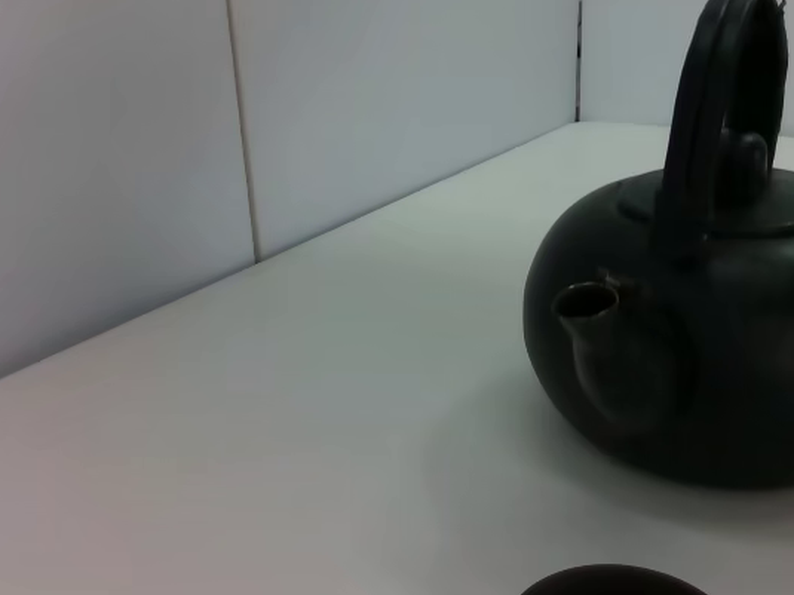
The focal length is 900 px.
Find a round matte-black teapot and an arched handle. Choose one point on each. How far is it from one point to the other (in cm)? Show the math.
Round matte-black teapot: pixel (711, 296), depth ≈ 27.1 cm
Arched handle: pixel (735, 14), depth ≈ 28.3 cm
Difference across the image ≈ 8.8 cm
Depth difference = 28.3 - 27.1 = 1.2 cm
Distance = √(difference across the image² + depth difference²) = √(8.8² + 1.2²) = 8.9 cm
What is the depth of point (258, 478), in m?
0.32
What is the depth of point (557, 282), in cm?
31.2
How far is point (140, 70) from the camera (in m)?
0.44
